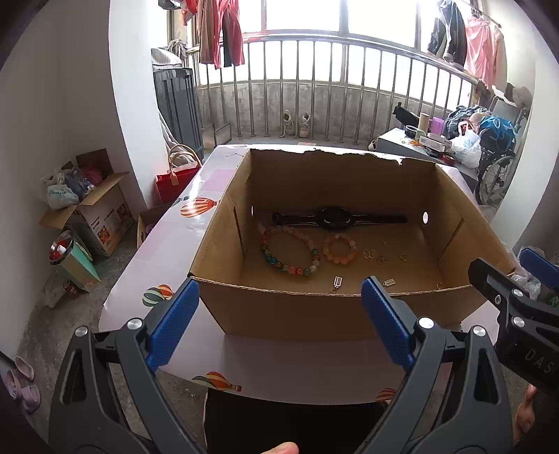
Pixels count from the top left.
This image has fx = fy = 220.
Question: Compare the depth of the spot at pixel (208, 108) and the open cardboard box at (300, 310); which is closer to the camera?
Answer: the open cardboard box at (300, 310)

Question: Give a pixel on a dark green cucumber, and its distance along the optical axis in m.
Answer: dark green cucumber not visible

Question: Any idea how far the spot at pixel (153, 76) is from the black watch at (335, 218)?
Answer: roughly 1.244 meters

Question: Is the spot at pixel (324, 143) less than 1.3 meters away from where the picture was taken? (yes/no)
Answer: no

